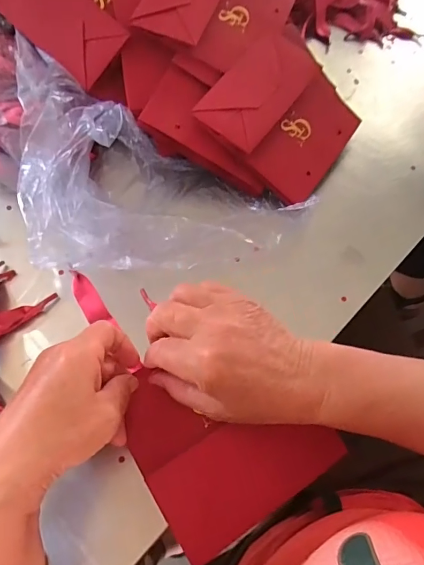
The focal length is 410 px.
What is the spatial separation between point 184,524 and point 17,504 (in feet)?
0.403

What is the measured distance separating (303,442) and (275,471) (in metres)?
0.031

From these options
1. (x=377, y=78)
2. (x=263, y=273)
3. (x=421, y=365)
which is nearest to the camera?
(x=421, y=365)

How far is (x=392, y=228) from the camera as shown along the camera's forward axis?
0.418 m

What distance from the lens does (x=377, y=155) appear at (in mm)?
462

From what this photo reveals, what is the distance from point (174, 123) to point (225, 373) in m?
0.262

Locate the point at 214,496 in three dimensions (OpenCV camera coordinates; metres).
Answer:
(0.002, 0.157, 0.304)

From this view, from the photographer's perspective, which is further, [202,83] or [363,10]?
[363,10]

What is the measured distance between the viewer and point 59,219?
375 mm

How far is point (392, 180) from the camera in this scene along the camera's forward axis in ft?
1.455

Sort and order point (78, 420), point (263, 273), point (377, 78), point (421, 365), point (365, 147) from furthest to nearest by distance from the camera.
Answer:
point (377, 78) > point (365, 147) > point (263, 273) > point (421, 365) > point (78, 420)

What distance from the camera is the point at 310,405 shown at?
266 mm

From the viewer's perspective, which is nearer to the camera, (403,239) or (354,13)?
(403,239)

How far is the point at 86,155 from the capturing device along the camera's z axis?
394mm

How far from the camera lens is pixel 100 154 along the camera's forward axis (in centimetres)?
45.5

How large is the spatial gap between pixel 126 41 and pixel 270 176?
0.199 m

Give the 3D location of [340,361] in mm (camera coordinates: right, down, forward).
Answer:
(85, 53, 276)

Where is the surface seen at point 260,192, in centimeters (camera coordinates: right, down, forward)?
(5.0, -9.2, 42.1)

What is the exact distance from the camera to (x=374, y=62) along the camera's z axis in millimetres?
536

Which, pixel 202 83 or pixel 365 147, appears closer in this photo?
pixel 202 83

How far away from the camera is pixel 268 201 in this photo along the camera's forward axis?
425mm

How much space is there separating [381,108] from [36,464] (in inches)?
19.94
